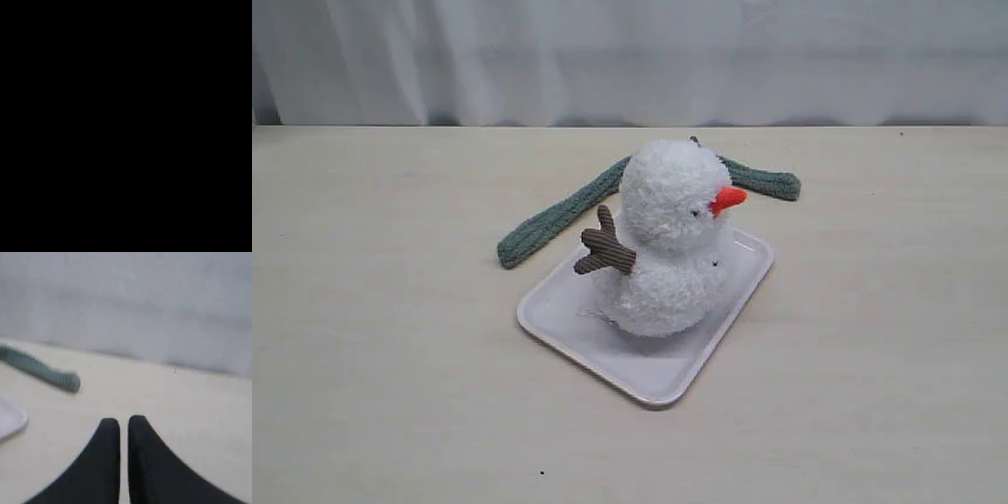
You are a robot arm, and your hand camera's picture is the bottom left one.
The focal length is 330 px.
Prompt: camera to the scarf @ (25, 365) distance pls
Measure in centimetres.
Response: 59.7 cm

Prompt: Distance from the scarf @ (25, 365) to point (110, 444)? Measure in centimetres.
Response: 53.6 cm

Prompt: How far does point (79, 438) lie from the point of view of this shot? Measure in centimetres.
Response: 46.4 cm

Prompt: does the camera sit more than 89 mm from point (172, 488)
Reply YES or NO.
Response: NO

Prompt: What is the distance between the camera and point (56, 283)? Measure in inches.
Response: 26.1 in

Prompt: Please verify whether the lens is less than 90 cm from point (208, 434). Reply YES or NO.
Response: YES

